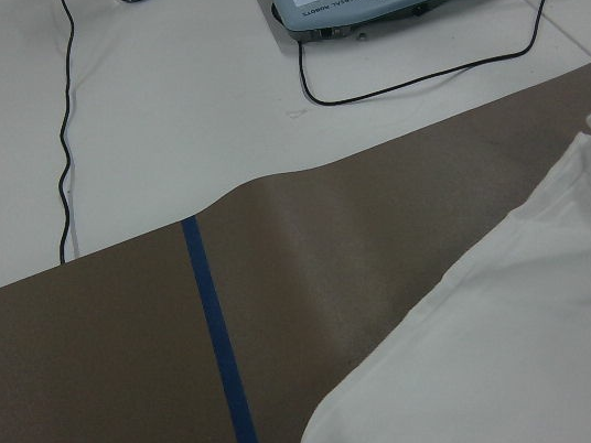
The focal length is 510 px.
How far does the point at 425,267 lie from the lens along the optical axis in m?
0.288

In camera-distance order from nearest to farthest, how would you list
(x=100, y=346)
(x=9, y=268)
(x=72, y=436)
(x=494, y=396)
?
(x=494, y=396) < (x=72, y=436) < (x=100, y=346) < (x=9, y=268)

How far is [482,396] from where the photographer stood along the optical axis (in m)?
0.242

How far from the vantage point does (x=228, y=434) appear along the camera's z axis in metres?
0.253

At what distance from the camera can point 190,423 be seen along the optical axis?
0.260 meters

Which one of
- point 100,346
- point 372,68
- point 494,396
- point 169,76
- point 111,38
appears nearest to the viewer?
point 494,396

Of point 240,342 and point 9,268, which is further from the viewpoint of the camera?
point 9,268

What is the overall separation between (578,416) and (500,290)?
2.76 inches

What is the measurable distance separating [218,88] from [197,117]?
47 millimetres

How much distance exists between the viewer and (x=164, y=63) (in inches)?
24.81

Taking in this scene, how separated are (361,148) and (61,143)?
33.5cm

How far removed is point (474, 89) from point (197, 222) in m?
0.326

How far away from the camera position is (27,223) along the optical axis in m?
0.513

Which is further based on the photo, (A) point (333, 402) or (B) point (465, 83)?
(B) point (465, 83)

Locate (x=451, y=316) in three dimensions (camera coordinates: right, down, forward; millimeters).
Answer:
(82, 50, 269)

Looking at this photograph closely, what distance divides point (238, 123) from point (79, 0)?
0.399m

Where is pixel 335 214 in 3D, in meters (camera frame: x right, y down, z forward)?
(0.025, -0.004, 0.321)

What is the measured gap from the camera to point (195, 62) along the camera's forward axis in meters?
0.620

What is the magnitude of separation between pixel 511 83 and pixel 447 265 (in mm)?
302

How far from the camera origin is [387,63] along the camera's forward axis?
0.556 m

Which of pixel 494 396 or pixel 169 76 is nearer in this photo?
pixel 494 396

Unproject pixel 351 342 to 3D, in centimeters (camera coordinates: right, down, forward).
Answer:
(3.0, 6.4, 27.0)

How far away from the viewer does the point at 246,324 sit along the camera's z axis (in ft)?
0.942
